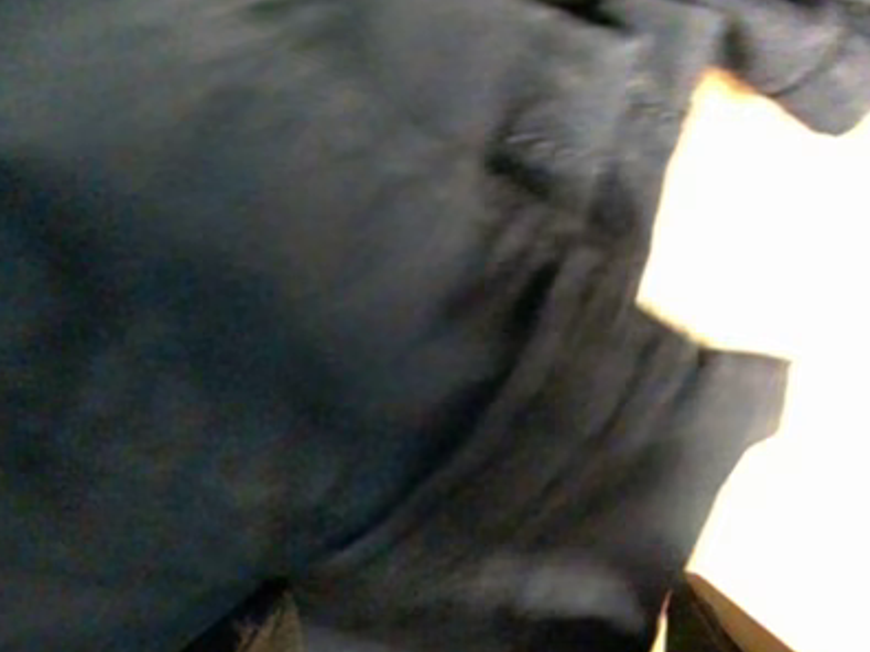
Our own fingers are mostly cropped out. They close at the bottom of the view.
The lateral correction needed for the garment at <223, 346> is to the left.
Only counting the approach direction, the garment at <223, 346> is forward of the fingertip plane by 0.018 m.
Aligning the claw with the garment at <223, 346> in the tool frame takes 0.035 m left and 0.034 m up.
